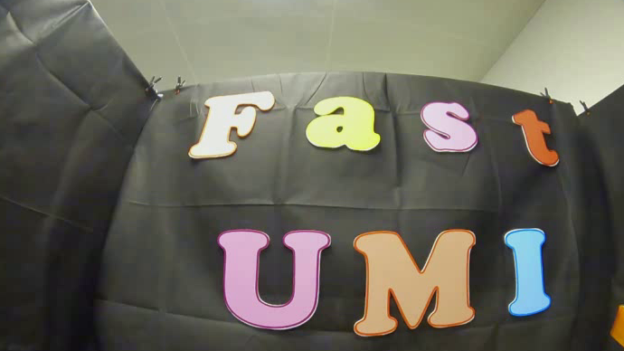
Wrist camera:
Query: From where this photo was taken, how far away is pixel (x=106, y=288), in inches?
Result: 25.3
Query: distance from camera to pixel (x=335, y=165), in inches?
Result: 32.3
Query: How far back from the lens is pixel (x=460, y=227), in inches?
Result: 26.6
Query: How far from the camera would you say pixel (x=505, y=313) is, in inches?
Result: 21.8
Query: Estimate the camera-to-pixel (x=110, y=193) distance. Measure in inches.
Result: 30.9
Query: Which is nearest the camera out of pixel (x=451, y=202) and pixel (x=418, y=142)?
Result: pixel (x=451, y=202)
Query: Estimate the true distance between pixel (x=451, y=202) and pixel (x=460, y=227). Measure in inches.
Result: 3.3
